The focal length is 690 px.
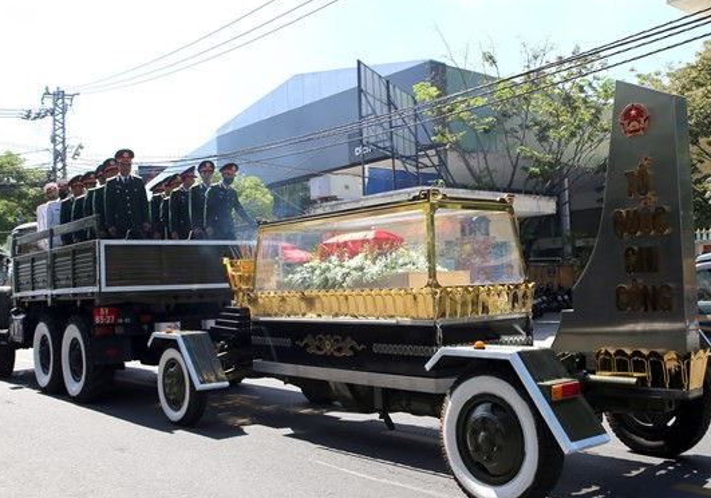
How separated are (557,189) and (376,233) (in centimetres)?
2380

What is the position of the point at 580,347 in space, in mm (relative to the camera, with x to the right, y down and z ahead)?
(1797, 786, 5526)

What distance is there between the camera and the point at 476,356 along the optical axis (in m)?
4.95

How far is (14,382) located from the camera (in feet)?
39.3

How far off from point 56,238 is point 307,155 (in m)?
24.5

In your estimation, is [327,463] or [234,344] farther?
[234,344]

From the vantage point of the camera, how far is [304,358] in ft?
23.0

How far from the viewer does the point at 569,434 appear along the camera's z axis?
439 cm

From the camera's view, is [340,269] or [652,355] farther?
[340,269]

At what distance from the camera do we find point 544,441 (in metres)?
4.49

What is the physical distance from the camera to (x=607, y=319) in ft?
17.6

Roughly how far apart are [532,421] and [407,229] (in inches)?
86.9

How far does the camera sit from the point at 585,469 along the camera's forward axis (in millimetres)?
5684

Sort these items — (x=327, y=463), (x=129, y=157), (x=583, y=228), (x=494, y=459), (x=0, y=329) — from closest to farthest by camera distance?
1. (x=494, y=459)
2. (x=327, y=463)
3. (x=129, y=157)
4. (x=0, y=329)
5. (x=583, y=228)

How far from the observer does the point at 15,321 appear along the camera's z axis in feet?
37.8

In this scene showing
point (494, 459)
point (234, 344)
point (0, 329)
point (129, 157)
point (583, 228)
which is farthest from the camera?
point (583, 228)

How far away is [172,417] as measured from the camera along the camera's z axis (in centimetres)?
796

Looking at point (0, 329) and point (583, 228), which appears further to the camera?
point (583, 228)

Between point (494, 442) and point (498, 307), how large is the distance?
176 centimetres

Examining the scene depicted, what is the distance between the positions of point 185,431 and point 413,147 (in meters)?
20.3

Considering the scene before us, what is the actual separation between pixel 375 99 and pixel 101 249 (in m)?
17.5

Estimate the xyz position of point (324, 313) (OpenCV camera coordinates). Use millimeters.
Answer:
(-303, 639, 6811)

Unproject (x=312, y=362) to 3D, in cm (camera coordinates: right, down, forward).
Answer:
(-43, 113, 689)
